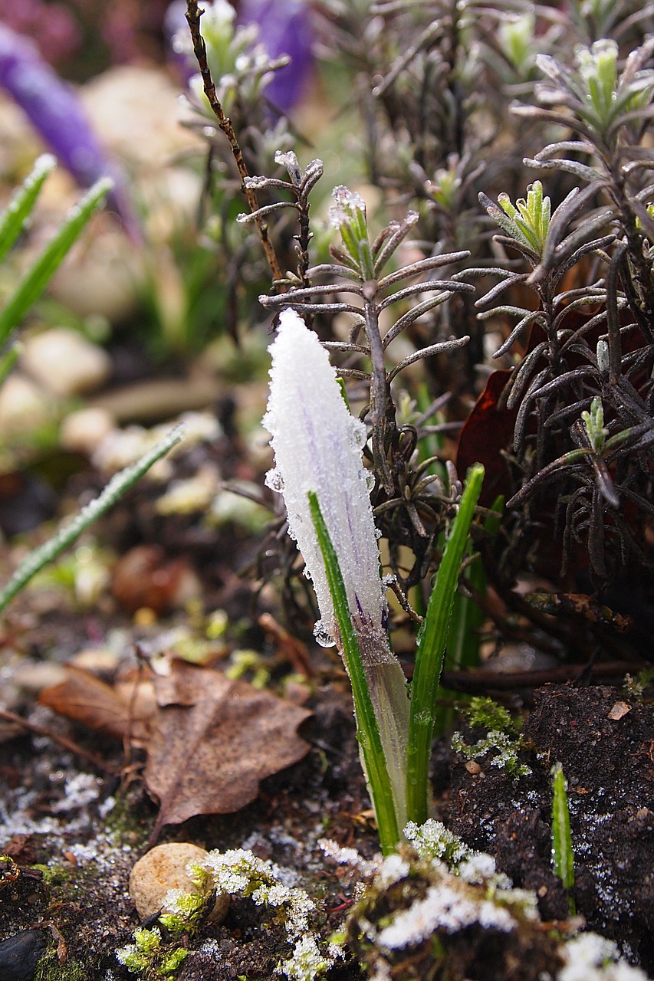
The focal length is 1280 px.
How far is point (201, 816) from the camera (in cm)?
20.4
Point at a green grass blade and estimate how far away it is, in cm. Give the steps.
Location: (436, 652)
Edge pixels: (409, 820), (471, 467)
Span in pixels = sqrt((471 - 409)^2 + (820 - 467)^2) = 358 px
True span ≈ 4.8 cm
Distance = focal length * true span / span in pixels = 1280 * 4.8 / 358 = 17.2 cm
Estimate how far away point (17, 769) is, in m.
0.229
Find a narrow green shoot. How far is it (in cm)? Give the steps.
Location: (357, 690)
Edge pixels: (310, 490), (392, 850)
Span in pixels = sqrt((392 - 310)^2 + (850 - 490)^2) = 369 px
True span ≈ 5.0 cm
Distance = focal length * true span / span in pixels = 1280 * 5.0 / 369 = 17.3 cm
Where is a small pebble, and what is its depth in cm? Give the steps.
Location: (168, 877)
Edge pixels: (129, 874), (228, 896)
Span in pixels = sqrt((228 - 129)^2 + (896 - 874)^2) = 101 px
True span ≈ 1.4 cm
Distance = focal length * true span / span in pixels = 1280 * 1.4 / 101 = 17.7 cm
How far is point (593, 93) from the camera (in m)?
0.159
